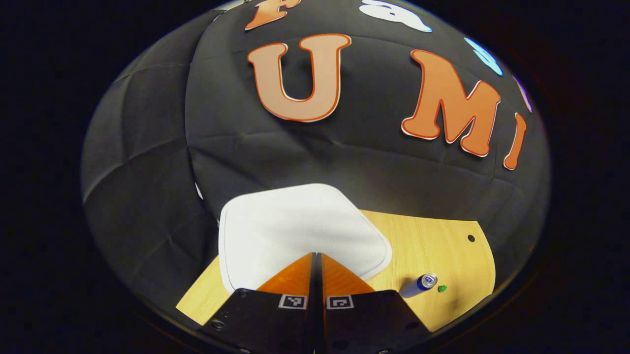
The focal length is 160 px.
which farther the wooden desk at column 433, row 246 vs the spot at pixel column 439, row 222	The spot at pixel column 439, row 222.
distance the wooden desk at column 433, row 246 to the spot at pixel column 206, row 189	43 inches.
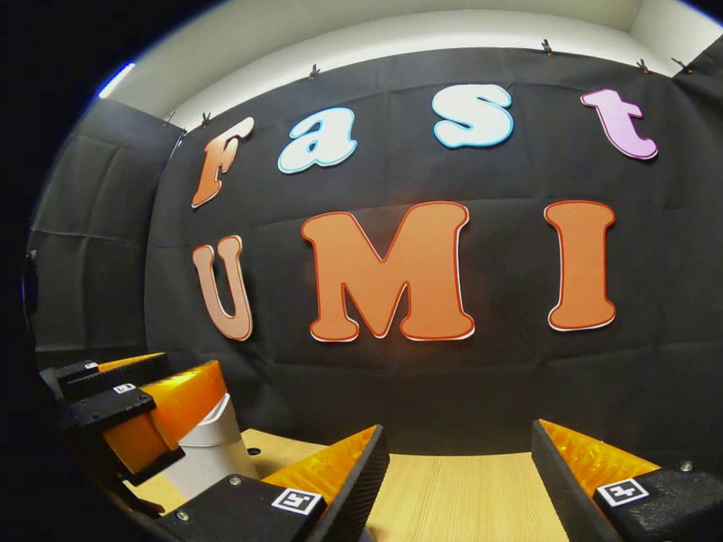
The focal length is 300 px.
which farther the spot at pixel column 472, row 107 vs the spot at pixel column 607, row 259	The spot at pixel column 472, row 107.
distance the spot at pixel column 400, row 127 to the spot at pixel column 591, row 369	28 inches.
